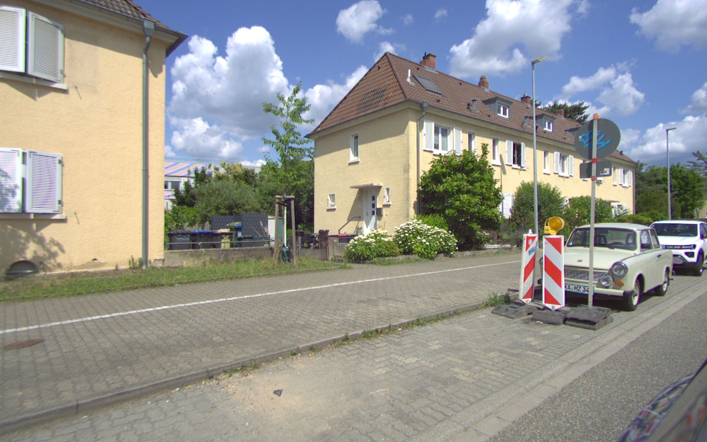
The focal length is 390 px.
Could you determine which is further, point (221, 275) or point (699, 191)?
point (699, 191)

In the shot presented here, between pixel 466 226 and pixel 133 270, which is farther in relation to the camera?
pixel 466 226

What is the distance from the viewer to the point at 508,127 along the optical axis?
836 inches

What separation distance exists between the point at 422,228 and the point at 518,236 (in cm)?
633

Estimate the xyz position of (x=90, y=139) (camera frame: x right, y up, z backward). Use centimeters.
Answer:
(-638, 191, -923)

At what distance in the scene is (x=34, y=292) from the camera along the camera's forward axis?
21.5ft

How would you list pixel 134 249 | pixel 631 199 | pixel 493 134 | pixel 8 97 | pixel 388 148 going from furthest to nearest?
pixel 631 199 → pixel 493 134 → pixel 388 148 → pixel 134 249 → pixel 8 97

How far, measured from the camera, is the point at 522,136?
22509 millimetres

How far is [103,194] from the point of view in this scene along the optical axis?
9.41m

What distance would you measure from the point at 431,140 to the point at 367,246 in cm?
726

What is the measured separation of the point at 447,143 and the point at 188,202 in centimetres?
3074

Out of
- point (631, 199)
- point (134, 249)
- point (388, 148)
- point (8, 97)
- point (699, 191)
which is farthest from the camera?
point (699, 191)

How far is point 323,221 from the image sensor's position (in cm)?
2213

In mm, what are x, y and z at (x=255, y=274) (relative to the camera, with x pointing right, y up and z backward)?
(-2300, -1205, -9050)

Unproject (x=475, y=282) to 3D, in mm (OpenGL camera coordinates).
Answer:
(2653, -1280, -8531)

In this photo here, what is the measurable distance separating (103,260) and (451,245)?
1068 cm

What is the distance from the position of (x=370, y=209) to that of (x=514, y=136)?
9496mm

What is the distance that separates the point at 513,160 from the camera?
21.8 meters

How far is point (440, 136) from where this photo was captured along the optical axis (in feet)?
60.2

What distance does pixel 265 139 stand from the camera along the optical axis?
438 inches

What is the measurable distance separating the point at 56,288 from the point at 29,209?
2629mm

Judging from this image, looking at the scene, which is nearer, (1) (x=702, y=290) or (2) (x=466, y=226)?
(1) (x=702, y=290)

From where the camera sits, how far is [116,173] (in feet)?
31.5
